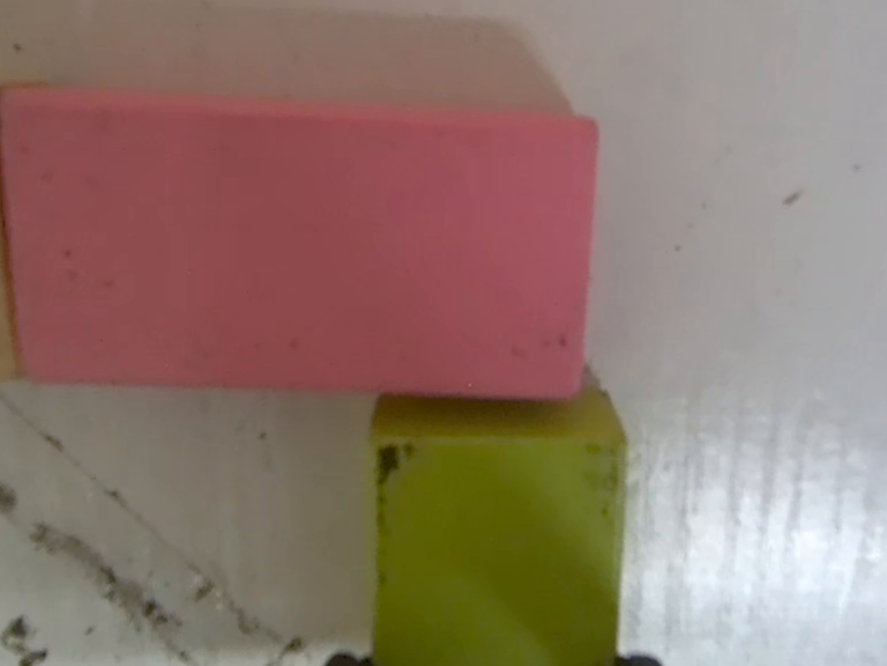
narrower than 5cm, the light pink block at pixel (x=232, y=243)?
Answer:
Yes
Need depth of the light pink block at pixel (x=232, y=243) from the camera. A rough figure will do.
Answer:
8cm
How far apart are the light pink block at pixel (x=232, y=243) and the lime green block at pixel (x=493, y=479) in real space, point to point? A rough figure will do.
Answer:
4cm
What's the span of the light pink block at pixel (x=232, y=243) along its longest direction? A rough figure will do.
Answer:
6cm
